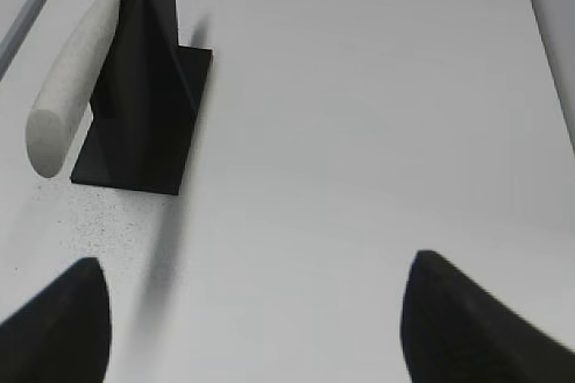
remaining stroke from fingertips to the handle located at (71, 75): 17.3 cm
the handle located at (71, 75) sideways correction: 8.7 cm left
